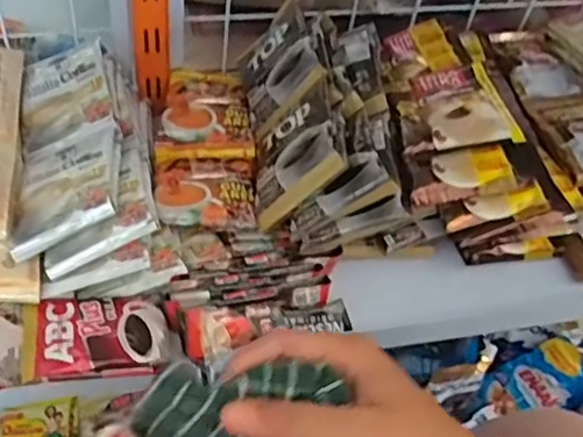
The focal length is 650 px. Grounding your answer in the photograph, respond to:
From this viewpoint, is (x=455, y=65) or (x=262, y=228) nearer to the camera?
(x=262, y=228)

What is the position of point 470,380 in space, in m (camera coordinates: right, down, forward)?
(0.203, 0.186, 0.752)

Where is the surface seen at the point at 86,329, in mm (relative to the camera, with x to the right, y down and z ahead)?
(-146, 79, 447)

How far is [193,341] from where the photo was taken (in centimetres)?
45.6

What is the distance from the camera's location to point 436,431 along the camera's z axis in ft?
0.952

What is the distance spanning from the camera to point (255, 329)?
1.532 feet

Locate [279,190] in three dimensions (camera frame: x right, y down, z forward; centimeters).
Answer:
(-1.0, -2.1, 49.1)

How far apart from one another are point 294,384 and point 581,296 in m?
0.367

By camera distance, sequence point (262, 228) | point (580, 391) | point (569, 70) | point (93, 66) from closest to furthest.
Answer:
point (262, 228), point (93, 66), point (569, 70), point (580, 391)

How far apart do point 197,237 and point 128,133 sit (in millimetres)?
104

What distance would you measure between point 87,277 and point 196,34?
33.4 cm

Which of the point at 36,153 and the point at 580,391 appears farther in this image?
the point at 580,391

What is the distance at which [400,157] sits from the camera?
1.696 feet

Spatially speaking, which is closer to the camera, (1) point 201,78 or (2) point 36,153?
(2) point 36,153

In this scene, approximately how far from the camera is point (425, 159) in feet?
1.692

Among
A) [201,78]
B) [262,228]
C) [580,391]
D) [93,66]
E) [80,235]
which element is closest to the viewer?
[80,235]

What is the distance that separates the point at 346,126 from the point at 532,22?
0.319 metres

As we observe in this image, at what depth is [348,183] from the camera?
481mm

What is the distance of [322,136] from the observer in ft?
1.545

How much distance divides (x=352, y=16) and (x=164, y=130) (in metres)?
0.215

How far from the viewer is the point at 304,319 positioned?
0.473 m

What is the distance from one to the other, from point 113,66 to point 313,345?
37.0 cm

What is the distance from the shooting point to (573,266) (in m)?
0.568
